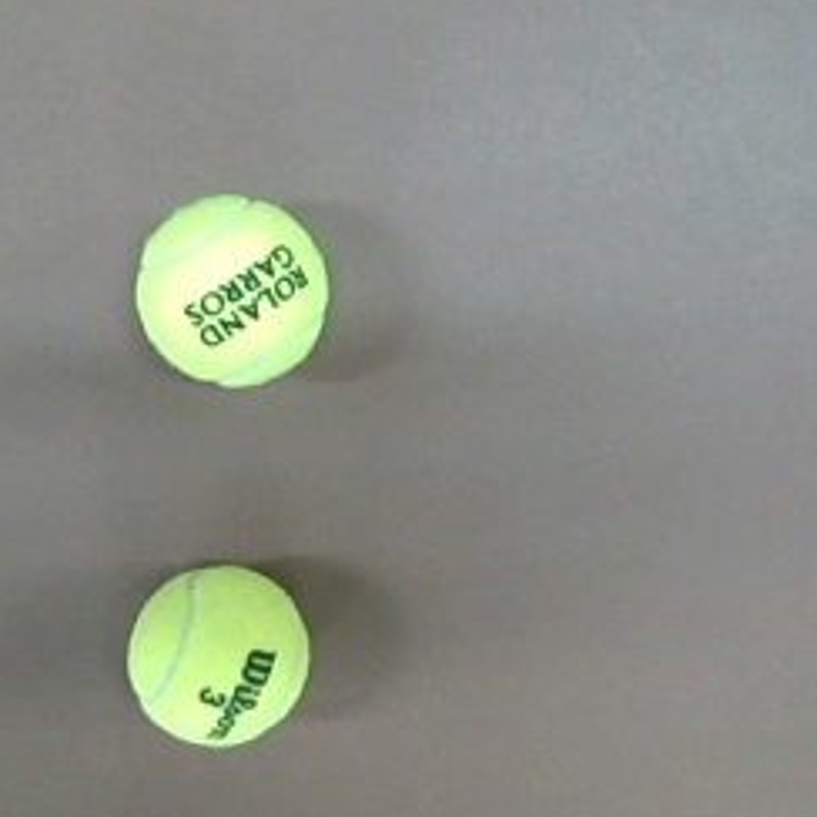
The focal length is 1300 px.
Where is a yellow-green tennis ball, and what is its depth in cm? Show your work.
Pixel: (229, 276)
Endpoints: (164, 223), (302, 360)
Size in pixels = √((302 - 164)² + (360 - 223)²) = 194 px
True size ≈ 6.7 cm
Depth = focal length · true size / size in pixels = 1300 · 6.7 / 194 = 44.9 cm
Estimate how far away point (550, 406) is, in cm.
50.7
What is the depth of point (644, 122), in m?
0.488
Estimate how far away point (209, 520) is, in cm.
51.7
